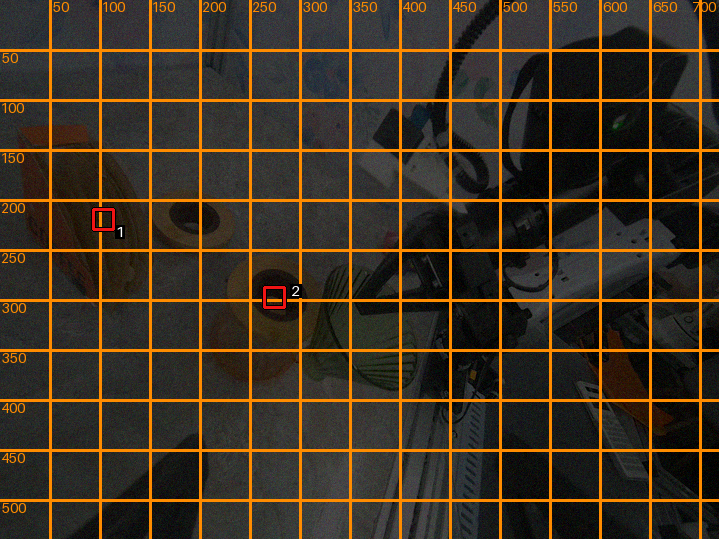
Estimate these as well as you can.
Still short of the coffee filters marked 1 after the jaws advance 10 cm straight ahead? yes
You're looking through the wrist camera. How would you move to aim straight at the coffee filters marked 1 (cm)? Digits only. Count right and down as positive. (-24.2, -0.2)
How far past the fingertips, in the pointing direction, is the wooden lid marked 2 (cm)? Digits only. 22.4
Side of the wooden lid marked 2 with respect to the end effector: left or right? left
